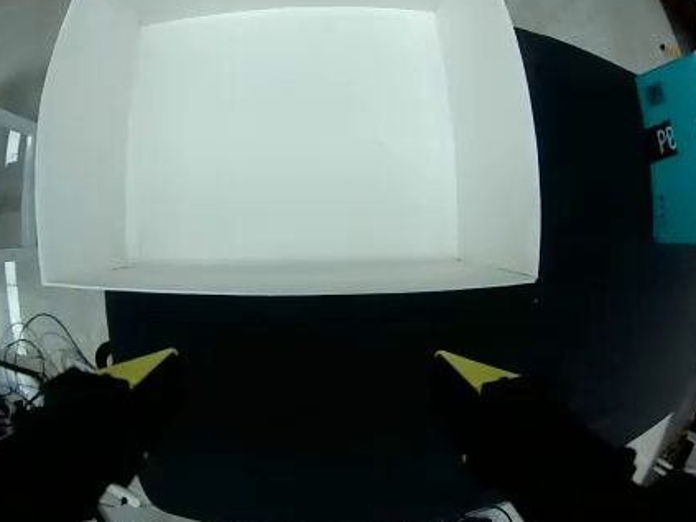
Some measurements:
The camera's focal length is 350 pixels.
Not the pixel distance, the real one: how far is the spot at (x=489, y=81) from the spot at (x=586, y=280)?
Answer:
30.9 centimetres
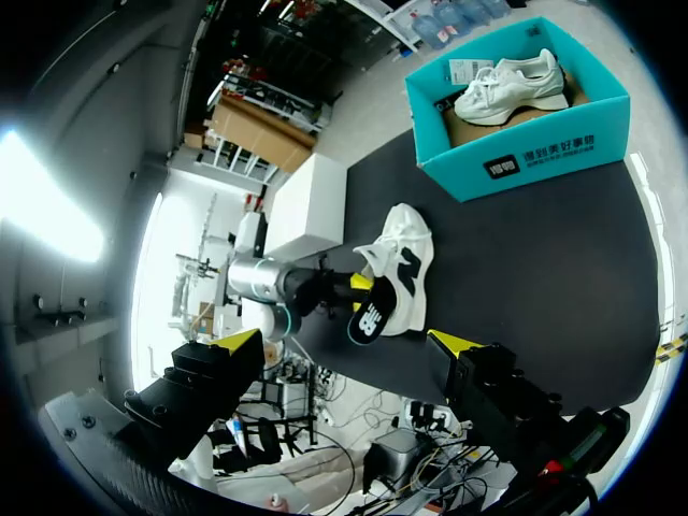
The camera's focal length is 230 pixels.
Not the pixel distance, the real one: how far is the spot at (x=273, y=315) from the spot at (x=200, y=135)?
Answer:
480.7 centimetres
